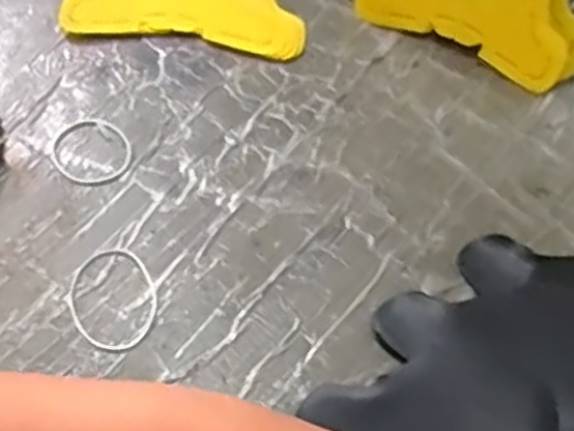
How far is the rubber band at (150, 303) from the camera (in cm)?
42.1
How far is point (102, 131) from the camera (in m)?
0.458
